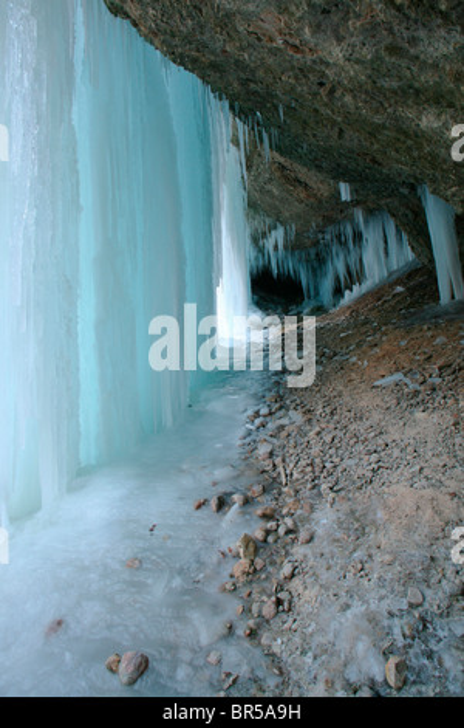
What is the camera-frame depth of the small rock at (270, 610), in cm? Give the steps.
Edges: (269, 598), (269, 620)
True size parallel to the image plane ≈ 10.4 cm
Apparent size = 620 - 598 = 22 px
Focal length ≈ 400 px
Depth = focal length × true size / apparent size = 400 × 10.4 / 22 = 189.1 cm
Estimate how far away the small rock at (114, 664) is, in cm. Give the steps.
Edges: (115, 653), (114, 674)
True size parallel to the image plane ≈ 9.0 cm
Apparent size = √((115 - 114)² + (674 - 653)²) = 21 px
Depth = focal length × true size / apparent size = 400 × 9.0 / 21 = 171.4 cm
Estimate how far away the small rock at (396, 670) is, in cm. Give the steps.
Edges: (395, 655), (395, 690)
True size parallel to the image plane ≈ 13.1 cm
Apparent size = 690 - 655 = 35 px
Depth = focal length × true size / apparent size = 400 × 13.1 / 35 = 149.7 cm
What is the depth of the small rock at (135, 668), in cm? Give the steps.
Edges: (133, 651), (133, 684)
True size parallel to the image plane ≈ 14.1 cm
Apparent size = 684 - 651 = 33 px
Depth = focal length × true size / apparent size = 400 × 14.1 / 33 = 170.9 cm
